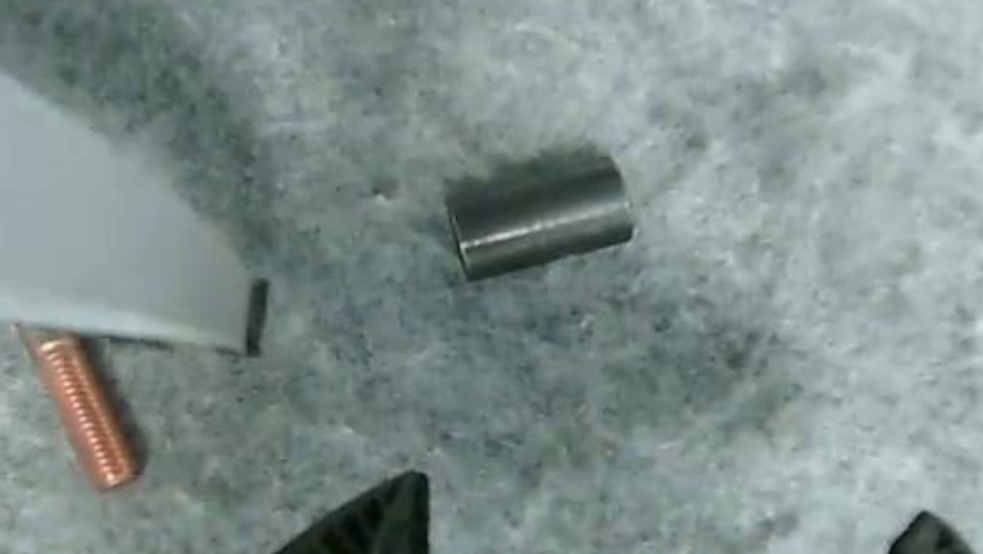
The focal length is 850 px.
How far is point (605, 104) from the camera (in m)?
0.178
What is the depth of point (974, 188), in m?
0.173
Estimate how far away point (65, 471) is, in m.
0.163
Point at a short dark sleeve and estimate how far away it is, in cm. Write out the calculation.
Location: (539, 212)
Endpoints: (454, 234), (626, 189)
Apparent size = √((626 - 454)² + (234 - 189)²) = 178 px
Actual size ≈ 3.4 cm
Distance from the camera = focal length · actual size / apparent size = 850 · 3.4 / 178 = 16.2 cm
